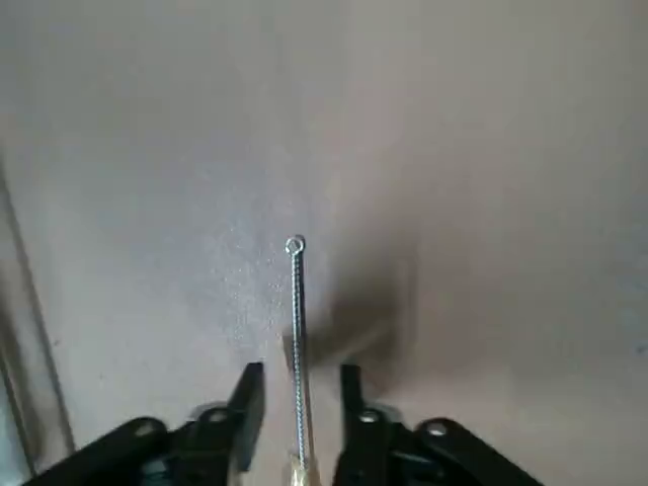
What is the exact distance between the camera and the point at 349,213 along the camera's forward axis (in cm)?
13.8

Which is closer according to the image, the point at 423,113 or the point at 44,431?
the point at 423,113

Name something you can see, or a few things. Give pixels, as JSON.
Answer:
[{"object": "thin wire", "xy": [296, 334]}]

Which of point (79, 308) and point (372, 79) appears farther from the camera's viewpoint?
point (79, 308)

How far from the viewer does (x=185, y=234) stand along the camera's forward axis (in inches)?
6.46

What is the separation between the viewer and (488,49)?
112 millimetres

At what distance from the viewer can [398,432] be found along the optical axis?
110 millimetres

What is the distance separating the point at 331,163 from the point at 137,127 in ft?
0.28

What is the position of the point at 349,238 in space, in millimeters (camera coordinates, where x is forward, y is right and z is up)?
(141, 9, 2)

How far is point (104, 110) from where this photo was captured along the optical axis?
0.16 m

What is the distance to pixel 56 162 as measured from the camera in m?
0.18

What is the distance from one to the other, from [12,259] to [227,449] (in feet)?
0.61

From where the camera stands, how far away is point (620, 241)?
11.3 cm

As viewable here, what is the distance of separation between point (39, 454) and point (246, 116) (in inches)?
10.04

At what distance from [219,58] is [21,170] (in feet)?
0.40

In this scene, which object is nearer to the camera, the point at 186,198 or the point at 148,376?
the point at 186,198

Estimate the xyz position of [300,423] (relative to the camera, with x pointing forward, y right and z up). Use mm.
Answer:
(168, -11, -77)

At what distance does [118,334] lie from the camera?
194 millimetres
